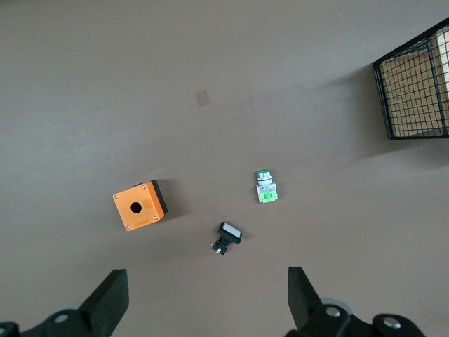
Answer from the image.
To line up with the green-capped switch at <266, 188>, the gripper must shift right.
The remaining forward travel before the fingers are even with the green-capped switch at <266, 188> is 376 mm.
